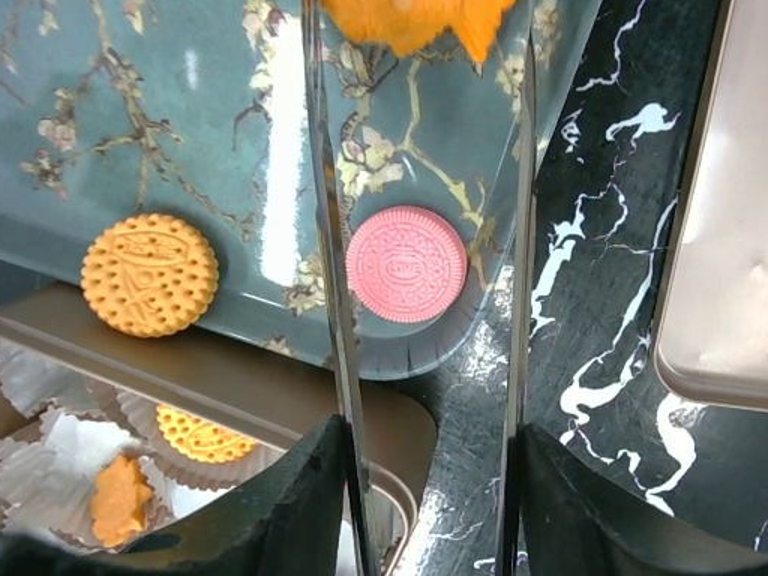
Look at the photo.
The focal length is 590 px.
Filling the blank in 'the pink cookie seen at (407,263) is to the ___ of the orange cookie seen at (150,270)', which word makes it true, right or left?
right
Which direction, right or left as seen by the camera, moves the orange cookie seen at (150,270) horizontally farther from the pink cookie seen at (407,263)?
left
